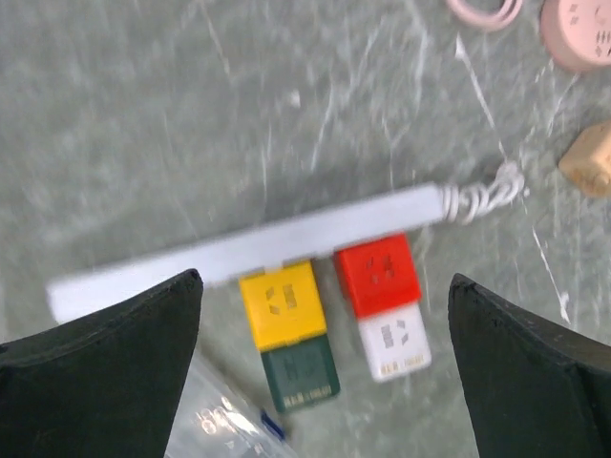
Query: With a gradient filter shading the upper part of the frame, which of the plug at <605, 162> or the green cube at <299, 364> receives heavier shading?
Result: the plug
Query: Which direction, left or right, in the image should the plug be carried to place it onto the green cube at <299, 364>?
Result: left
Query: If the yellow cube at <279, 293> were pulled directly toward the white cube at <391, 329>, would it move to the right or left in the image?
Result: right
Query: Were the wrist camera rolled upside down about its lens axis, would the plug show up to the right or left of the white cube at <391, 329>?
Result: left
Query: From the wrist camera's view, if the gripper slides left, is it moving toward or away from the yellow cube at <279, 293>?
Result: toward
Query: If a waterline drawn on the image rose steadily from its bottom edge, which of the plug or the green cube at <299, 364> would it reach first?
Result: the green cube
